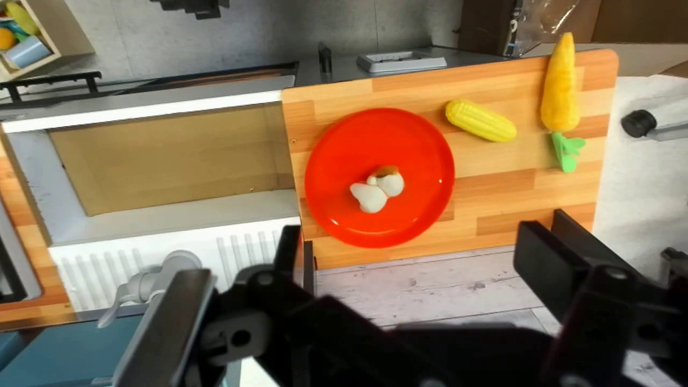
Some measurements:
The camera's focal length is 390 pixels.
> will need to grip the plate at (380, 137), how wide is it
About 0.190m
